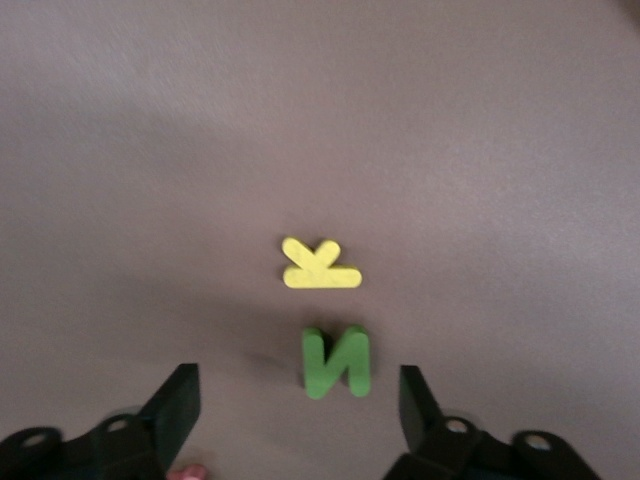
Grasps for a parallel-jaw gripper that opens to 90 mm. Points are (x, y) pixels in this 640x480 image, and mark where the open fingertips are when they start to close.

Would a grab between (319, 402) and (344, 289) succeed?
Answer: No

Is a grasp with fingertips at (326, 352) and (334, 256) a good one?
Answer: No

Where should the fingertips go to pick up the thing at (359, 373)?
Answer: [[281, 363], [390, 355]]

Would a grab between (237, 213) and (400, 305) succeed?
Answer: Yes

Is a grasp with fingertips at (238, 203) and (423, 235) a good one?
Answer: No

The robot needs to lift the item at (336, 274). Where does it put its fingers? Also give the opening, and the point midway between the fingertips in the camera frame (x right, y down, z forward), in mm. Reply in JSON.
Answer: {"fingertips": [[321, 306], [322, 211]], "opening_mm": 43, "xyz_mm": [-1, 7, 173]}

